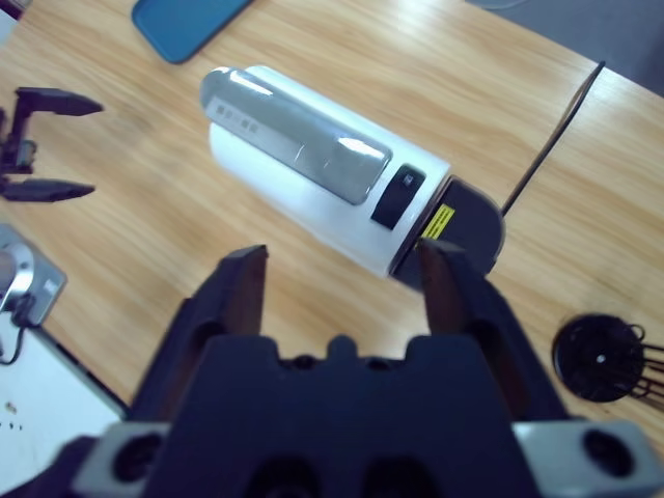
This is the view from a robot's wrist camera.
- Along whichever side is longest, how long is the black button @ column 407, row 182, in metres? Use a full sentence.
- The estimate for the length of the black button @ column 407, row 182 is 0.047m.
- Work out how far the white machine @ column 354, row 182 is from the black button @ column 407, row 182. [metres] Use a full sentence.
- The distance of the white machine @ column 354, row 182 from the black button @ column 407, row 182 is about 0.039m.
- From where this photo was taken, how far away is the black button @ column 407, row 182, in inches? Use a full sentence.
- The black button @ column 407, row 182 sits 8.9in from the camera.
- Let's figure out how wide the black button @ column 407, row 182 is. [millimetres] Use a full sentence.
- In reality, the black button @ column 407, row 182 is 20mm wide.
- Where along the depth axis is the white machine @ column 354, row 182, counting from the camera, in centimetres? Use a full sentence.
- The estimated depth of the white machine @ column 354, row 182 from the camera is 23.3cm.
